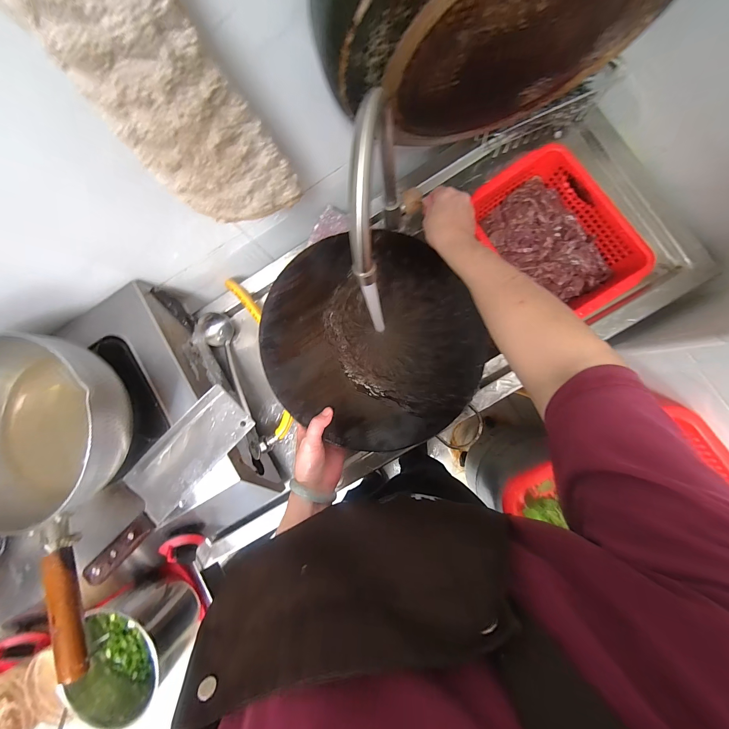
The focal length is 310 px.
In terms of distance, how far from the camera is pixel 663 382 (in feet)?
1.539

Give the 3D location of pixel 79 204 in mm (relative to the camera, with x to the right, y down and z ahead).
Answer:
(-387, -217, 425)

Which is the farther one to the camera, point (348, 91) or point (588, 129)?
point (588, 129)

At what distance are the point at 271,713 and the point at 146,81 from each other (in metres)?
0.378

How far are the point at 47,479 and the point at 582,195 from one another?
913 mm

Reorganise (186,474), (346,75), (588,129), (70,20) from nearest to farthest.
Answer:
(70,20)
(346,75)
(186,474)
(588,129)

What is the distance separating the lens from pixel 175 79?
19.4cm

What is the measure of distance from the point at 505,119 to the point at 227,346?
1.716 ft

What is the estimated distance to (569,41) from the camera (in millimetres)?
270

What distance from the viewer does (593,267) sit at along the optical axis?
0.537 metres

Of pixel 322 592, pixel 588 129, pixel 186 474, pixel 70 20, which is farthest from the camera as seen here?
pixel 588 129

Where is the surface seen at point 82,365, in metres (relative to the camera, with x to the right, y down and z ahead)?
(-0.313, 0.001, 0.347)

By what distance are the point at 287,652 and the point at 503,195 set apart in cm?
65.8

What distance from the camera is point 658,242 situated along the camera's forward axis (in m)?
0.473

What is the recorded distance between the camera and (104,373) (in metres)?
0.370

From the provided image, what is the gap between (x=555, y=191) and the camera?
532 mm

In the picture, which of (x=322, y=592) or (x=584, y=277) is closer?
(x=322, y=592)

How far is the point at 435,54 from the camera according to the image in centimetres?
25.5

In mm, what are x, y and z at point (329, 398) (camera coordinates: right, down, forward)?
(-50, 49, 447)

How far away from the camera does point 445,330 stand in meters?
0.472

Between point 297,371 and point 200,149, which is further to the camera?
point 297,371

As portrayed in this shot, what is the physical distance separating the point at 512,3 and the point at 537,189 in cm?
37.1

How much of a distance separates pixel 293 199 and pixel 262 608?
1.243 feet
